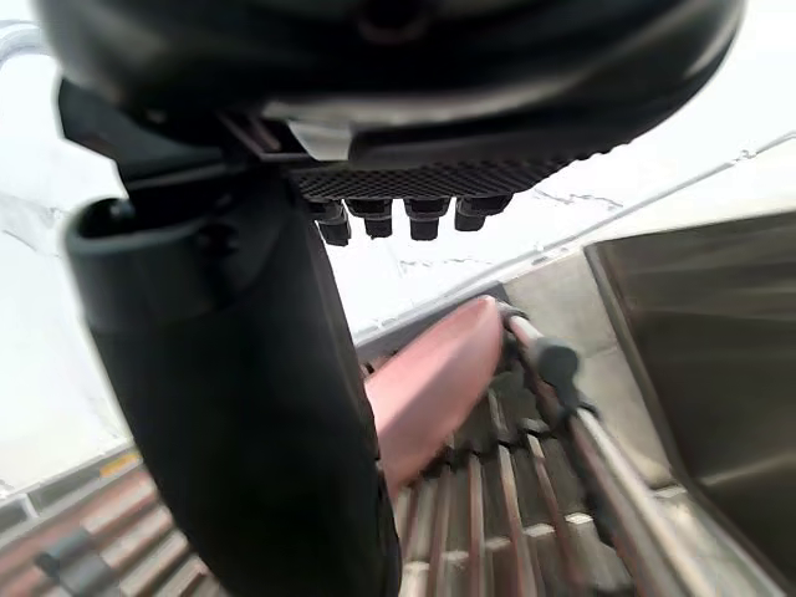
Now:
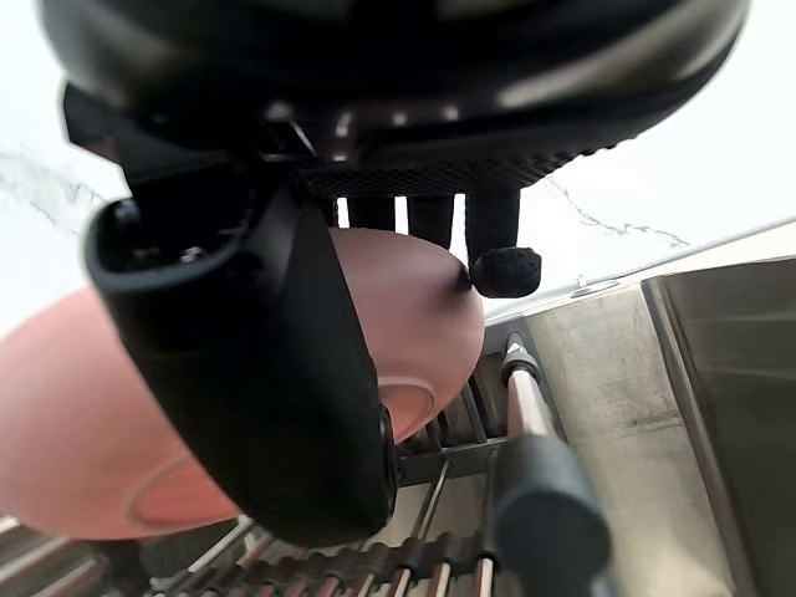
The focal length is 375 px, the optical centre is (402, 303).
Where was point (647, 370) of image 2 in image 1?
[593, 314]
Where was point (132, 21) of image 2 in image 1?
on the gripper
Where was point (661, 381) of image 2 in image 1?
[603, 321]
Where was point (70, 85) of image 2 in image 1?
on the gripper
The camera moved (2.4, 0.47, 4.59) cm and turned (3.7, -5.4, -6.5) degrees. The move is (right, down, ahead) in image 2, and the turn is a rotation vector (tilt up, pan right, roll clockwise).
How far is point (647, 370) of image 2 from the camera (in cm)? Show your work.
Same point in image 1: (593, 314)
Lens distortion: small
Without the rotation = (593, 314) rotated by (-3.7, 5.4, 6.5) degrees = (637, 365)
Disparity in x = 637 − 647 = -10 px
Pixels from centre = 637 − 402 = 235 px
Depth = (focal length × move right − pixels from centre × move ahead) / disparity = (375 × 2.4 − 235 × 4.59) / (-10) = (900 − 1078.65) / (-10) = -178.65 / (-10) = 17.9 cm
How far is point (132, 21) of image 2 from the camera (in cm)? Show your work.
Same point in image 1: it moves with the camera, so can't triangulate
Depth ≈ 3.8 cm
